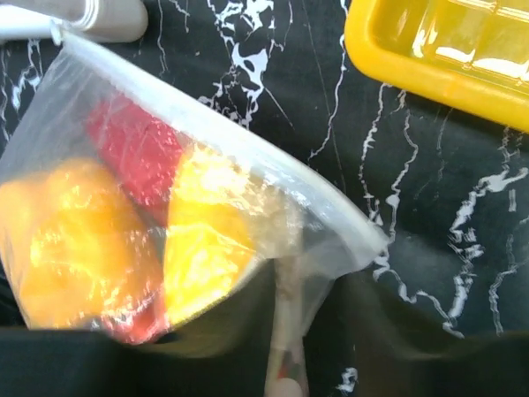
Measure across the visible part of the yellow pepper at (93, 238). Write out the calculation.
Real span ≈ 7.3 cm
Endpoints: (6, 270), (142, 221)
Apparent span = √((142 - 6)² + (270 - 221)²) = 145 px
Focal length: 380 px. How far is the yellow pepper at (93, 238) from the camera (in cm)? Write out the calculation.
Depth = focal length · real span / apparent span = 380 · 7.3 / 145 = 19.1 cm
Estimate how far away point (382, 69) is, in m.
0.15
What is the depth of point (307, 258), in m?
0.14
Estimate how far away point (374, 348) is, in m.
0.06
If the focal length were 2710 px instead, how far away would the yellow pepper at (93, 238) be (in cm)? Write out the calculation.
Depth = focal length · real span / apparent span = 2710 · 7.3 / 145 = 136.4 cm
